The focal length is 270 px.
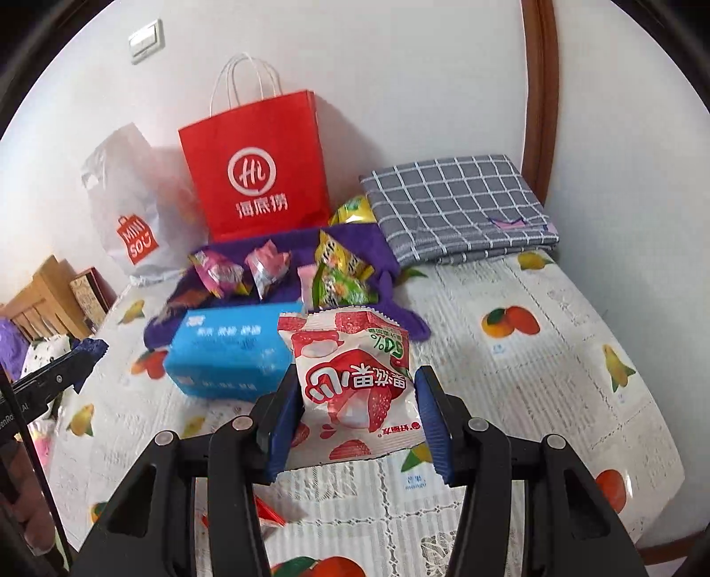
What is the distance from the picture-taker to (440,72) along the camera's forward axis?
1.204ft

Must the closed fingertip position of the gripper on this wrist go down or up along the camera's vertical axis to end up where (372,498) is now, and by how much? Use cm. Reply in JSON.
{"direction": "down", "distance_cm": 11.9}

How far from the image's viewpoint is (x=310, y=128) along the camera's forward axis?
351mm

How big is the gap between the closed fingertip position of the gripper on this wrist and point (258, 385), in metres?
0.15

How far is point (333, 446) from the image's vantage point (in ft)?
0.30

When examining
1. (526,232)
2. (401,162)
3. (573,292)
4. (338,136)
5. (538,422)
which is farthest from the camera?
(401,162)

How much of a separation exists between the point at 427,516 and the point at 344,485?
0.07 m

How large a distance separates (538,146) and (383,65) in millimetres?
367

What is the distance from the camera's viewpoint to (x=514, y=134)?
452mm

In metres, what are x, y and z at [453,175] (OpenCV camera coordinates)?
(0.179, -0.243, 0.467)

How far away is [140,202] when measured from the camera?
0.34 meters

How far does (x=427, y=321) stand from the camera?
315 millimetres

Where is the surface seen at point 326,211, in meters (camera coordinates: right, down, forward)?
(-0.059, -0.156, 0.456)

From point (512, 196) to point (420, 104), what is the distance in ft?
0.83

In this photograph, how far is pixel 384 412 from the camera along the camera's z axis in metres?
0.10

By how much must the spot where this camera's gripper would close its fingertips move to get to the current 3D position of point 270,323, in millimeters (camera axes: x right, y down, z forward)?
(-88, -15, 125)

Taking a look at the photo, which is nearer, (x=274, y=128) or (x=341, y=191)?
(x=274, y=128)

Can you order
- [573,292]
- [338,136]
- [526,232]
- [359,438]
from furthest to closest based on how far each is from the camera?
[338,136]
[526,232]
[573,292]
[359,438]

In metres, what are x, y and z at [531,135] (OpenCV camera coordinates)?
(0.375, -0.364, 0.432)

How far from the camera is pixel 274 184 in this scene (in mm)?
403

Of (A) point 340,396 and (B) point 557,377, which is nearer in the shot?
(A) point 340,396

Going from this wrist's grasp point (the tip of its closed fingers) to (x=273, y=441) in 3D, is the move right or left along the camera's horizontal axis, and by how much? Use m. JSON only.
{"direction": "left", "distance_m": 0.026}

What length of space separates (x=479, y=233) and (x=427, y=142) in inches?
8.94

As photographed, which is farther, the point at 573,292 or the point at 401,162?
the point at 401,162

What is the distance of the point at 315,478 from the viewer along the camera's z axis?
192 mm

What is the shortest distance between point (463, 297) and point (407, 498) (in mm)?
251

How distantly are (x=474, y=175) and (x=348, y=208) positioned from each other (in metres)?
0.26
